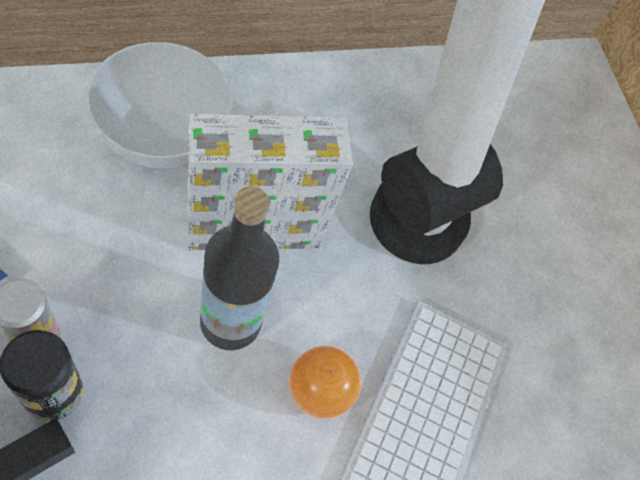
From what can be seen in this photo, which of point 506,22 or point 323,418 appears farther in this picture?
point 323,418

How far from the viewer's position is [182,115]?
101.5 cm

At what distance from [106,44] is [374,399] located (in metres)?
1.36

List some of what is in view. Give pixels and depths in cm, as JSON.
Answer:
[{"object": "bottle", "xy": [238, 274], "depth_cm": 70.2}, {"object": "box", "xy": [272, 163], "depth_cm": 76.3}]

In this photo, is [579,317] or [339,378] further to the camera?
[579,317]

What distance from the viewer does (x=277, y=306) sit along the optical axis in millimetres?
916

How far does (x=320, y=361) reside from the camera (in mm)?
815

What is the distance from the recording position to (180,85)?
3.321 feet

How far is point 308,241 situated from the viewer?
3.083ft

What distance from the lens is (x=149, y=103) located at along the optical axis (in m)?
1.01

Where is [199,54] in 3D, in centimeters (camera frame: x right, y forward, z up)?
(-16.1, 97.3, 24.8)

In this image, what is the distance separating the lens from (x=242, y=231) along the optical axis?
65.4 cm

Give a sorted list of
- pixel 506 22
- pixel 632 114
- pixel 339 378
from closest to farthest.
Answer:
pixel 506 22 < pixel 339 378 < pixel 632 114

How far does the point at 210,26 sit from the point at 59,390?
4.662 ft

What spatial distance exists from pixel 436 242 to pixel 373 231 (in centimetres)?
8.6

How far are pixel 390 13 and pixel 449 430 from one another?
1503mm

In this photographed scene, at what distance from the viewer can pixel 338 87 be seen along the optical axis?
3.576 ft

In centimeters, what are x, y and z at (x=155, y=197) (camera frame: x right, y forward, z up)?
(-21.6, 95.6, 5.6)
